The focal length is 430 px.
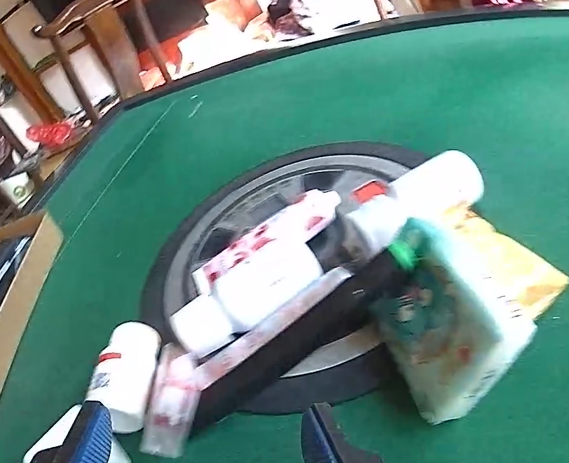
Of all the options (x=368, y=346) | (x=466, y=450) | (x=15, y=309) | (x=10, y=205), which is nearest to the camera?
(x=466, y=450)

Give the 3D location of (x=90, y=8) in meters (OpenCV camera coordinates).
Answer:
(-0.449, -0.585, 0.905)

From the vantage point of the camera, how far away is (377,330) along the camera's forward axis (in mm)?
204

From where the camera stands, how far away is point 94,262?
0.35 metres

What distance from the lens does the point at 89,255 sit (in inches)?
14.36

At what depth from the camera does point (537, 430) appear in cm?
14.1

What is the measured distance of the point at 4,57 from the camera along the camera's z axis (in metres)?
2.25

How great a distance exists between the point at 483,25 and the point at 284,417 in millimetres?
510

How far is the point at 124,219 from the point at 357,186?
0.22 meters

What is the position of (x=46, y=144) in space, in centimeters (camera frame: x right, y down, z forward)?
(-148.6, -60.9, 243.8)

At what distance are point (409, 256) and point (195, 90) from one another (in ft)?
1.72

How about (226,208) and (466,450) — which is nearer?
(466,450)

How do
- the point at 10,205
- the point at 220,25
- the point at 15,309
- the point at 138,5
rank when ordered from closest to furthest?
the point at 15,309, the point at 138,5, the point at 220,25, the point at 10,205

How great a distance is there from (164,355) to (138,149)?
366 millimetres

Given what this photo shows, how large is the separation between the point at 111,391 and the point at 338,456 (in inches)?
5.86

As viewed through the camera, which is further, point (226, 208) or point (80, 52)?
point (80, 52)

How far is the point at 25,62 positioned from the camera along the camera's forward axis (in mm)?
2341

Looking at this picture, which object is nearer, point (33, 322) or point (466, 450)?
point (466, 450)

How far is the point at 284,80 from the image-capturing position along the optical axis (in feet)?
1.66

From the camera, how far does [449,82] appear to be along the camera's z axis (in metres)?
0.37

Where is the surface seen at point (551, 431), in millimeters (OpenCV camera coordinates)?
(114, 73, 138)

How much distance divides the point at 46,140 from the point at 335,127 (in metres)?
2.62

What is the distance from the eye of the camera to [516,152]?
10.58 inches
